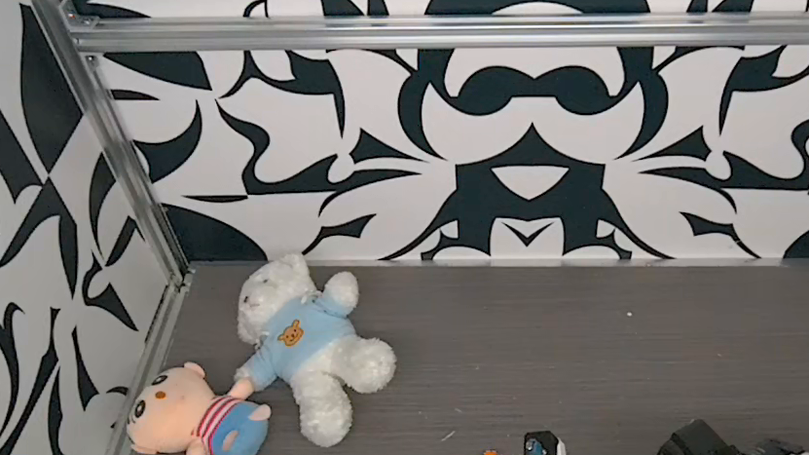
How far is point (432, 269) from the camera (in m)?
1.264
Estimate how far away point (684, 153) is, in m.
1.127
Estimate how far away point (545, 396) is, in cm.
106.1
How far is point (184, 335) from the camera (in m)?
1.180
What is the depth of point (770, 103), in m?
1.053
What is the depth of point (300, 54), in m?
0.991
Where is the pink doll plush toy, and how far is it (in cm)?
(178, 411), 94.7 cm
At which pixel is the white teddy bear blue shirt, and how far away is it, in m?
(301, 332), 1.024 m
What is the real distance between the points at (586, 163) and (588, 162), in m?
0.008
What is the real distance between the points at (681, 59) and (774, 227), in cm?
36.2
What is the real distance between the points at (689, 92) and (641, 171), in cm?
14.0
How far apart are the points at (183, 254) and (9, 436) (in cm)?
47.0
